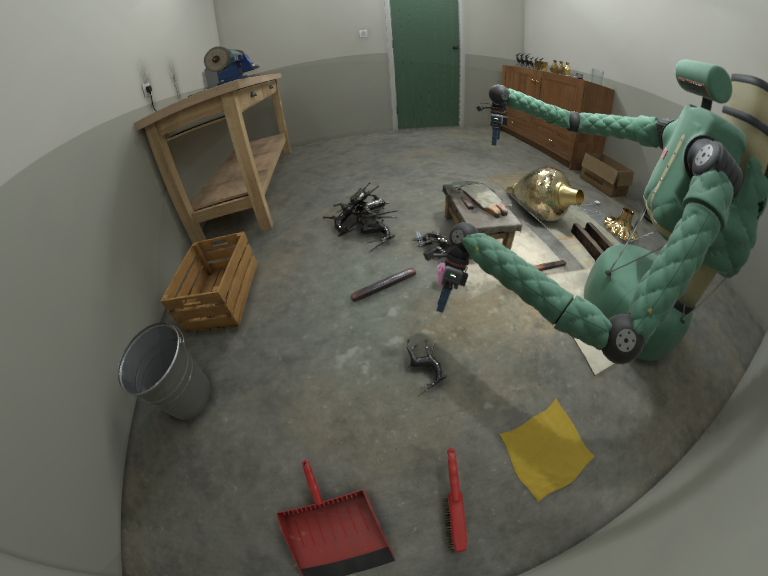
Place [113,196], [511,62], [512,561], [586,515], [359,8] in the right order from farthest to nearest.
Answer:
[511,62]
[359,8]
[113,196]
[586,515]
[512,561]

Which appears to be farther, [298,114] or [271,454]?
[298,114]

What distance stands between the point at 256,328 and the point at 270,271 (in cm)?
34.8

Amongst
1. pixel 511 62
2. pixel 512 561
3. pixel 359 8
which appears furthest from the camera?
pixel 511 62

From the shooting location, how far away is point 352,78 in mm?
2529

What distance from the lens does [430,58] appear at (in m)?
2.483

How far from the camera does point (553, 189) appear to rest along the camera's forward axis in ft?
4.210

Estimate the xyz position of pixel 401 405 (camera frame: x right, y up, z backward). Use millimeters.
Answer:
(53, -353, -820)

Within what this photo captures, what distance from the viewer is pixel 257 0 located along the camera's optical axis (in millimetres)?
1658

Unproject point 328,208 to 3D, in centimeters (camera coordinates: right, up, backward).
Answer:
(-34.2, 49.0, -171.4)

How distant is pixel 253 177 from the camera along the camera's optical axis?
135.4 cm

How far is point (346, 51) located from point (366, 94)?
556 millimetres

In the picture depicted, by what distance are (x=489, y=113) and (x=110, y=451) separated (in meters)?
4.383

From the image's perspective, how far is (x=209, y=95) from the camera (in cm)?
96.9

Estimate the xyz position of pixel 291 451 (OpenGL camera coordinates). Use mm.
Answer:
(-271, -479, -724)

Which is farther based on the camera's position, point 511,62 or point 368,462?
point 511,62

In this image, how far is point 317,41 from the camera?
2.158m

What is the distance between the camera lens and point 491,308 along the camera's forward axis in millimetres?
1064

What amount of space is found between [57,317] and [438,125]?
3728 mm

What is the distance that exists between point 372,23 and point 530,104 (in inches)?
94.35

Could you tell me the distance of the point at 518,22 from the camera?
216.6cm

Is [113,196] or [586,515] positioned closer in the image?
[586,515]

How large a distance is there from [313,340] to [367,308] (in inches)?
9.50
